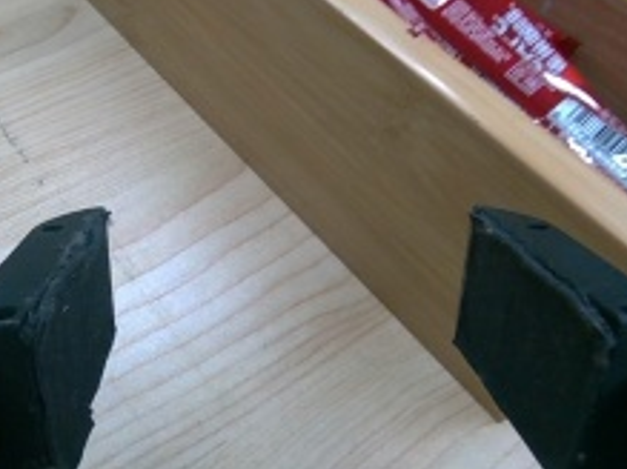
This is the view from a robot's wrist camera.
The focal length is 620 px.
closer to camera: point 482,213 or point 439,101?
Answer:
Point 482,213
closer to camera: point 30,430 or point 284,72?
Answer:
Point 30,430
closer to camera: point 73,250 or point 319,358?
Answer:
Point 73,250
